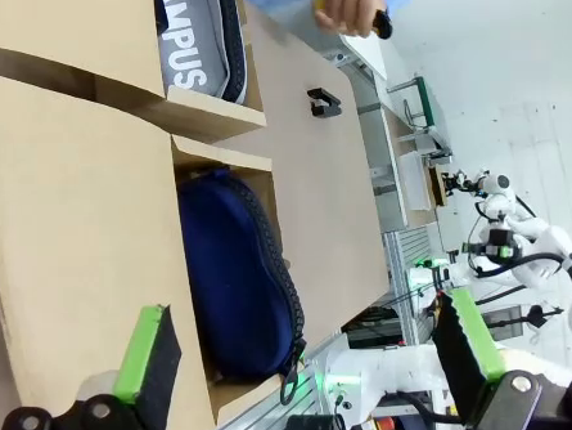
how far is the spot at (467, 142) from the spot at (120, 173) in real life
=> 3.432 metres.
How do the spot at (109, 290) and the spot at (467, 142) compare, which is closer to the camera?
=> The spot at (109, 290).
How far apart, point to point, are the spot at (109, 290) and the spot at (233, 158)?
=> 0.234 metres.
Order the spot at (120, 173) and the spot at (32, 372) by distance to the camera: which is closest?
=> The spot at (32, 372).
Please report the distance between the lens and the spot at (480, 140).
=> 3.297 metres.
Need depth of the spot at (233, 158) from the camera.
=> 0.467 metres.
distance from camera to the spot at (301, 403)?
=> 0.935 metres.
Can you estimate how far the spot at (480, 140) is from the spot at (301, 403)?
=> 2.924 metres.
